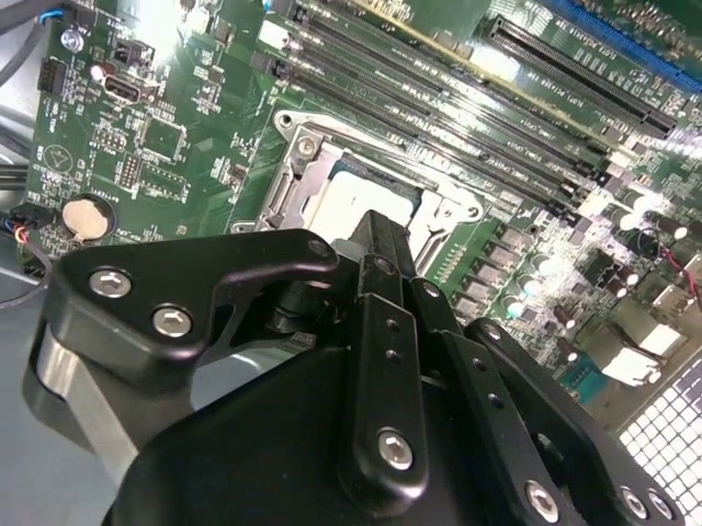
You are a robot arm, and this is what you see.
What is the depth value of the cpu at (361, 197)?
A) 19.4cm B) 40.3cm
A
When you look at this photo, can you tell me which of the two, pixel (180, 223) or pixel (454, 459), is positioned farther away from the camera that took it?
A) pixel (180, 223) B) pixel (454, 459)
A
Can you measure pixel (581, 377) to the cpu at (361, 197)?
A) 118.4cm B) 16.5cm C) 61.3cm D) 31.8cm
B
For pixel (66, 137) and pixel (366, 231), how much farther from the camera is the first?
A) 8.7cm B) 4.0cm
B
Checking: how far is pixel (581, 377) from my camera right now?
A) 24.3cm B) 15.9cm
A
